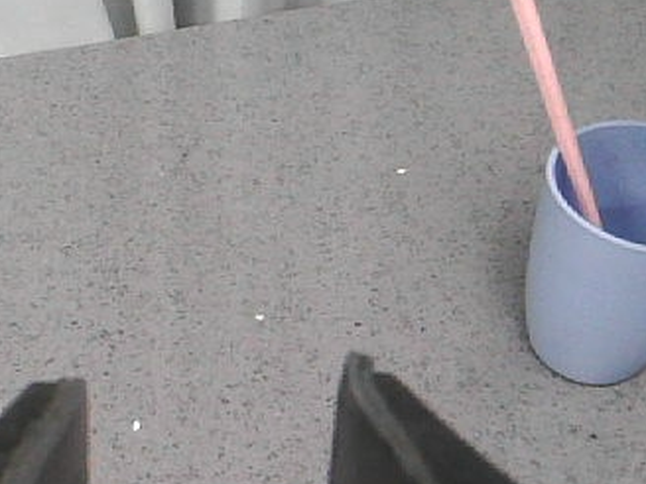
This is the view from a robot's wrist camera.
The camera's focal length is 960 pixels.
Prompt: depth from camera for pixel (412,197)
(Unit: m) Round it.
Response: It's 0.55 meters away.

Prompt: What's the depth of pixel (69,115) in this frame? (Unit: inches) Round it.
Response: Depth: 23 inches.

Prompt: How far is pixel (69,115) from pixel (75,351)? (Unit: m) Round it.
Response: approx 0.18 meters

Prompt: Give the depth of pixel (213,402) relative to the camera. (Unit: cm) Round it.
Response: I'd say 45 centimeters.

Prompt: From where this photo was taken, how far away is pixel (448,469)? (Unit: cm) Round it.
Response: Pixel (448,469) sits about 9 centimeters away.

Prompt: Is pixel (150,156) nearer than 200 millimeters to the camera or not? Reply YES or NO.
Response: NO

